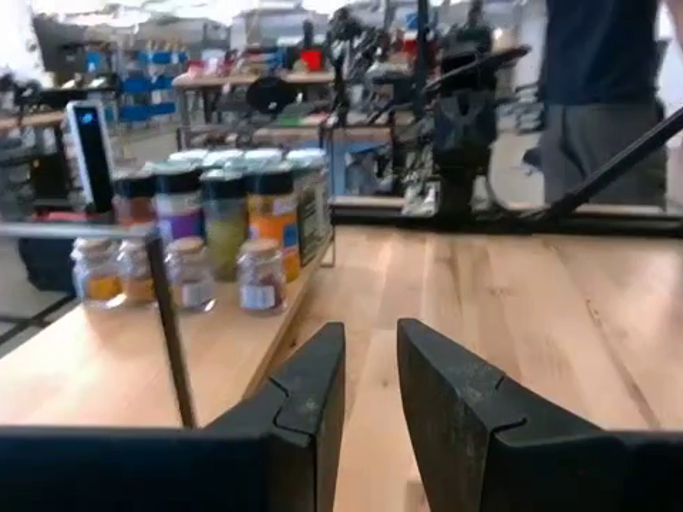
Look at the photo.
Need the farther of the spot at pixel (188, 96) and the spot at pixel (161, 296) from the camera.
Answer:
spot at pixel (188, 96)
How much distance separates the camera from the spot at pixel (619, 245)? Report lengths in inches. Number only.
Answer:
25.9
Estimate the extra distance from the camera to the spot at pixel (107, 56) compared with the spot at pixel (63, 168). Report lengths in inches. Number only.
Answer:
49.9
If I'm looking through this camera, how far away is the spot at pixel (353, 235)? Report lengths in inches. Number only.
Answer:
28.4
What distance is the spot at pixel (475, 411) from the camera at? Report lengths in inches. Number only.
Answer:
2.5
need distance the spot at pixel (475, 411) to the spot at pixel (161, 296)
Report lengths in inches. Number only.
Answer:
6.1
